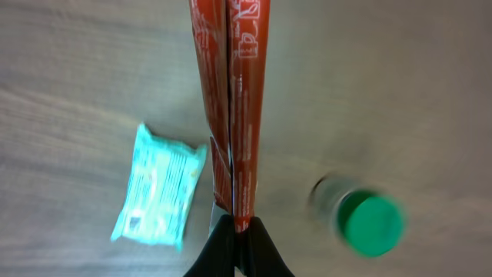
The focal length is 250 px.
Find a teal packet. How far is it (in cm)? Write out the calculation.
Position in the image: (167, 164)
Edge pixels: (146, 243), (172, 141)
Size in pixels = √((172 − 146)² + (243 − 141)²) = 105 px
Actual size ≈ 12.3 cm
Distance from the camera = focal length × actual size ÷ size in pixels = 250 × 12.3 ÷ 105 = 29.3 cm
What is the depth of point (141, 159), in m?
0.264
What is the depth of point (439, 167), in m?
0.360
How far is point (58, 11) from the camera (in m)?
0.254
